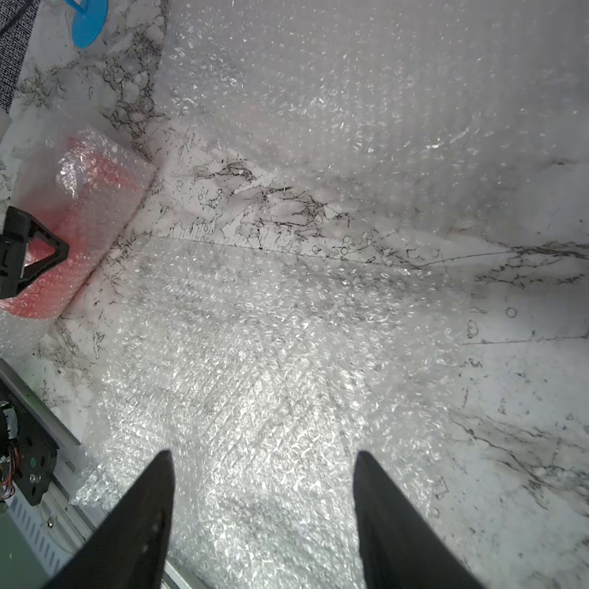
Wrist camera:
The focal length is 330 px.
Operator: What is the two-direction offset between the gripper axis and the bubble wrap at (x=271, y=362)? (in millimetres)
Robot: It's 4 mm to the right and 84 mm down in the gripper's frame.
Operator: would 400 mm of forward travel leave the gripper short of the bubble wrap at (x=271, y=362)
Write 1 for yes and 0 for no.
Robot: 0
